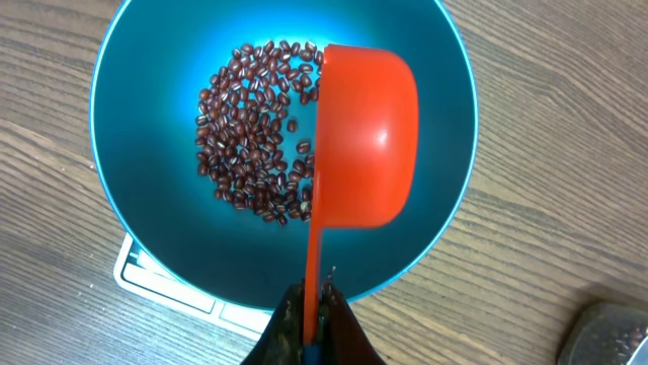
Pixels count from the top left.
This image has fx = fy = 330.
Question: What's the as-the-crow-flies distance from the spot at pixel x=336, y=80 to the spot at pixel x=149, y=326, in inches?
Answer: roughly 9.8 in

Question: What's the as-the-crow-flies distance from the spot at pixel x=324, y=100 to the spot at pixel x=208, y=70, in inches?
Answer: roughly 5.0 in

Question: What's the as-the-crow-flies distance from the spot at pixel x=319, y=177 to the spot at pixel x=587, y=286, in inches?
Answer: roughly 11.9 in

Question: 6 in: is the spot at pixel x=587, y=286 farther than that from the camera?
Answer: yes

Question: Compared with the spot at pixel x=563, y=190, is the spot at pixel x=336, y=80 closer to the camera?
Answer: yes

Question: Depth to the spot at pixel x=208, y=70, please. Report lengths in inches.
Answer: roughly 7.5 in

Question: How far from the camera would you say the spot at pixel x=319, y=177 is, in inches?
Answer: roughly 3.7 in

